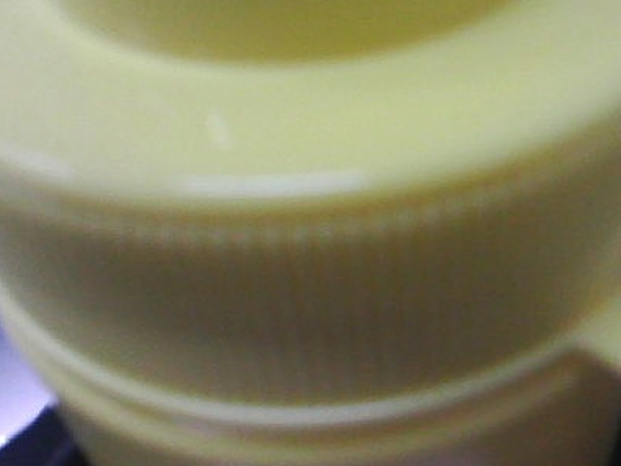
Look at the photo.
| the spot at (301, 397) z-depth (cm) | 7 |
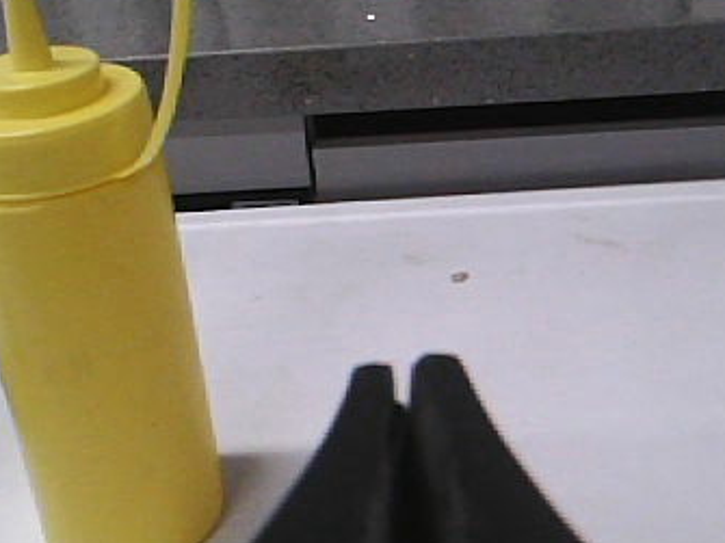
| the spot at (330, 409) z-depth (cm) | 45 |
